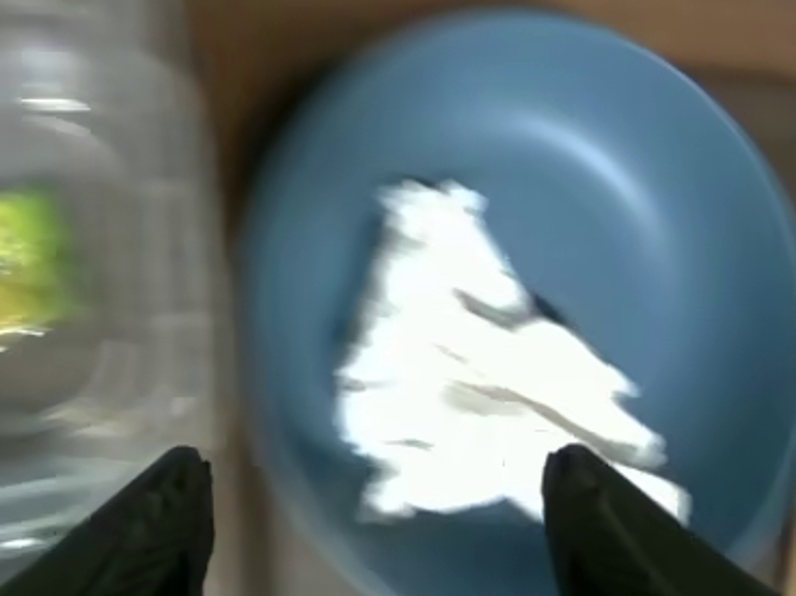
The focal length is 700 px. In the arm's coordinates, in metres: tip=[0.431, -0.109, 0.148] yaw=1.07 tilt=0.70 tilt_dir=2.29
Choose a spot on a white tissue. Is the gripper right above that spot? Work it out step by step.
White tissue: at (475, 385)
Spot straight below the gripper: (257, 422)
Offset right in the picture ≈ 0.071 m
Offset up in the picture ≈ 0.010 m
Picture right, in the arm's axes = (cos(yaw), sin(yaw)) = (cos(1.07), sin(1.07)) = (0.480, 0.877)
Picture up, in the arm's axes = (-sin(yaw), cos(yaw)) = (-0.877, 0.480)
Move = offset right · picture right + offset up · picture up = 0.071 · (0.480, 0.877) + 0.010 · (-0.877, 0.480) = (0.025, 0.067) m
Goal = tip + move = (0.431, -0.109) + (0.025, 0.067) = (0.456, -0.042) m
Distance to move = √(0.025² + 0.067²) = 0.072 m
Lined up (within 0.02 m)? 0.072 ≥ 0.02, so no
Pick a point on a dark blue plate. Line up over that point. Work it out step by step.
Dark blue plate: at (508, 100)
Spot straight below the gripper: (257, 422)
Offset right in the picture ≈ 0.090 m
Offset up in the picture ≈ 0.114 m
Picture right, in the arm's axes = (cos(yaw), sin(yaw)) = (cos(1.07), sin(1.07)) = (0.480, 0.877)
Picture up, in the arm's axes = (-sin(yaw), cos(yaw)) = (-0.877, 0.480)
Move = offset right · picture right + offset up · picture up = 0.090 · (0.480, 0.877) + 0.114 · (-0.877, 0.480) = (-0.057, 0.134) m
Goal = tip + move = (0.431, -0.109) + (-0.057, 0.134) = (0.374, 0.025) m
Distance to move = √((-0.057)² + 0.134²) = 0.146 m
Already lined up (within 0.02 m)? 0.146 ≥ 0.02, so no
